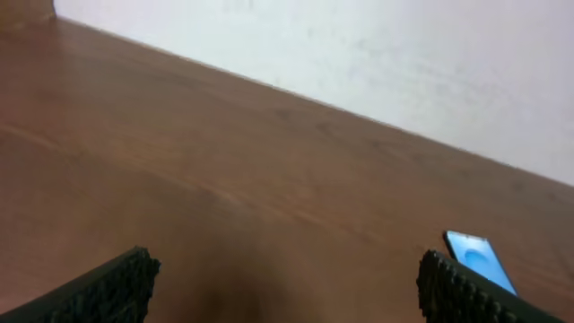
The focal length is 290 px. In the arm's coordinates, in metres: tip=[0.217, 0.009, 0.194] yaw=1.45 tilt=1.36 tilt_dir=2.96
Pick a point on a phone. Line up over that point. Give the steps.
Phone: pixel (480, 258)
Spot straight below the gripper: below the picture
Gap right in the picture ~ 0.335 m
Gap up in the picture ~ 0.181 m
Picture right, in the arm's axes = (cos(yaw), sin(yaw)) = (cos(1.45), sin(1.45)) = (0.121, 0.993)
Picture up, in the arm's axes = (-sin(yaw), cos(yaw)) = (-0.993, 0.121)
Move = gap right * picture right + gap up * picture up = 0.335 * (0.121, 0.993) + 0.181 * (-0.993, 0.121) = (-0.139, 0.355) m
New position = tip + move = (0.217, 0.009) + (-0.139, 0.355) = (0.078, 0.364) m
Length of the move = sqrt((-0.139)**2 + 0.355**2) = 0.381 m
Already lined up (within 0.02 m)? 0.381 >= 0.02, so no
